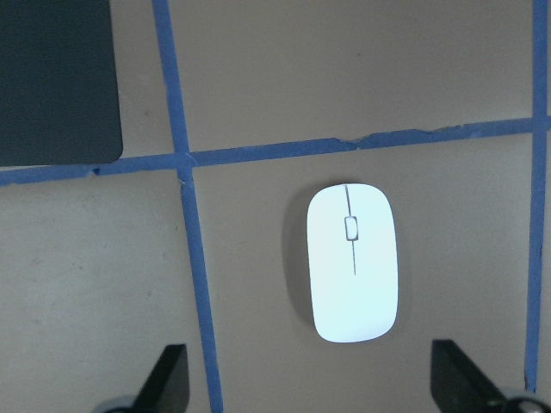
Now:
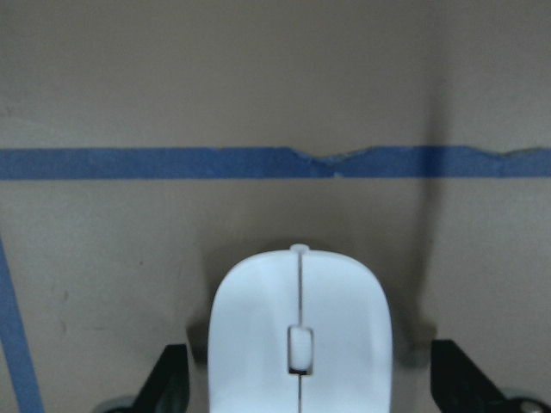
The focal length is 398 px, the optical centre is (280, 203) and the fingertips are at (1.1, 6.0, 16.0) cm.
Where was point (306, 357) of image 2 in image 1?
[354, 231]
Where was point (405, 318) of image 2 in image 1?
[397, 216]
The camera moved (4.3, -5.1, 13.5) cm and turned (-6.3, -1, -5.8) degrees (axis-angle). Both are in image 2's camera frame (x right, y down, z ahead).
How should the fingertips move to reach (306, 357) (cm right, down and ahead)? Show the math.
Same point in image 1: (354, 231)
Lens distortion: small
With the camera's turn undone = (354, 231) rotated by (6.3, 1, 5.8) degrees = (360, 195)
Shift in y = 195 - 357 = -162 px
Pixels from centre = 195 - 203 = -8 px
Depth = (focal length * move down - pixels from centre * move ahead) / shift = (398 * (-5.1) - (-8) * 13.5) / (-162) = (-2029.8 - (-108)) / (-162) = -1921.8 / (-162) = 11.9 cm
Right of the camera = (x - centre x) * depth / focal length = (306 - 280) * 11.9 / 398 = 0.8 cm
Down from the camera = (y - centre y) * depth / focal length = (357 - 203) * 11.9 / 398 = 4.6 cm
Offset = (right, down, depth) - fingertips = (0.8, 4.6, 11.9) - (1.1, 6.0, 16.0) = (-0.3, -1.4, -4.1) cm
Between the fingers? maybe
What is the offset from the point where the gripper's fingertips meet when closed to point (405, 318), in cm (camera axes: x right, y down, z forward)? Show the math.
Same point in image 1: (397, 216)
Lens distortion: small
With the camera's turn undone = (397, 216) rotated by (6.3, 1, 5.8) degrees = (405, 184)
Shift in y = 184 - 318 = -134 px
Pixels from centre = 184 - 203 = -19 px
Depth = (focal length * move down - pixels from centre * move ahead) / shift = (398 * (-5.1) - (-19) * 13.5) / (-134) = (-2029.8 - (-256.5)) / (-134) = -1773.3 / (-134) = 13.2 cm
Right of the camera = (x - centre x) * depth / focal length = (405 - 280) * 13.2 / 398 = 4.1 cm
Down from the camera = (y - centre y) * depth / focal length = (318 - 203) * 13.2 / 398 = 3.8 cm
Offset = (right, down, depth) - fingertips = (4.1, 3.8, 13.2) - (1.1, 6.0, 16.0) = (3.0, -2.2, -2.8) cm
Between the fingers? no
